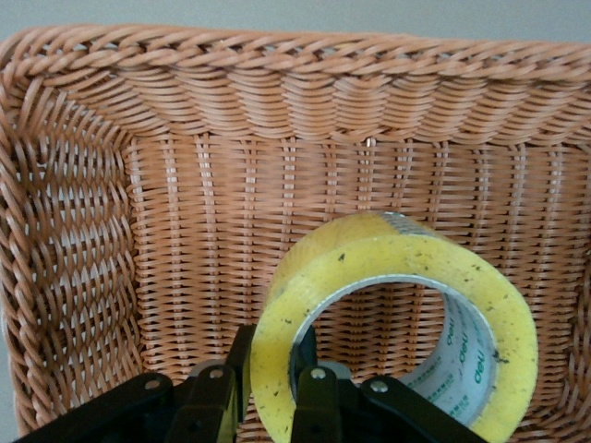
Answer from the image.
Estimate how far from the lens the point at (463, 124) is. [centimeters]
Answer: around 18.5 cm
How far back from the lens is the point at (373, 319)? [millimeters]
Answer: around 222 mm
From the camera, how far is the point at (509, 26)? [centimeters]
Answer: around 19.5 cm
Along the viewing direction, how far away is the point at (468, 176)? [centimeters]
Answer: around 20.8 cm
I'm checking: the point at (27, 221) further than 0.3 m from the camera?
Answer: nope
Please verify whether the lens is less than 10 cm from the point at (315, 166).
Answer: nope
